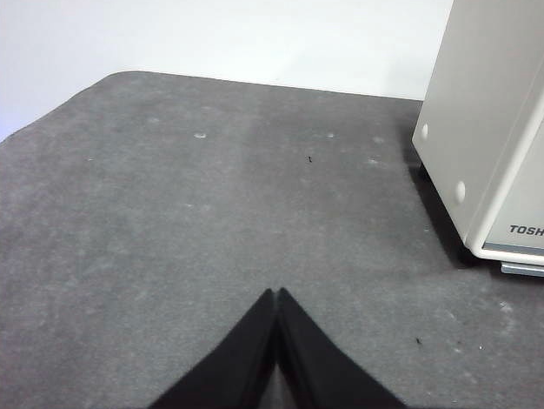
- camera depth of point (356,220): 15 inches
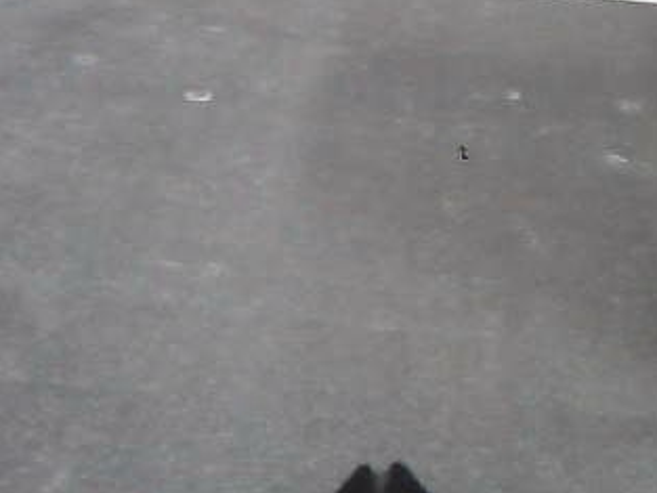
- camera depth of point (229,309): 14 inches
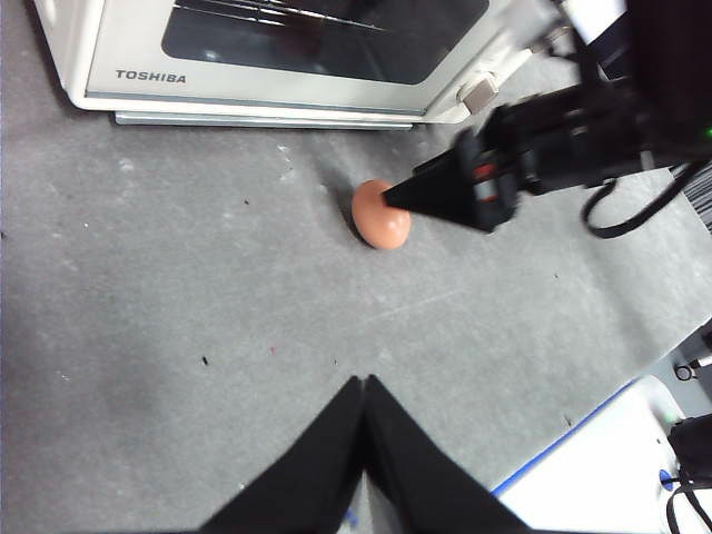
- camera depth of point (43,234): 11 inches
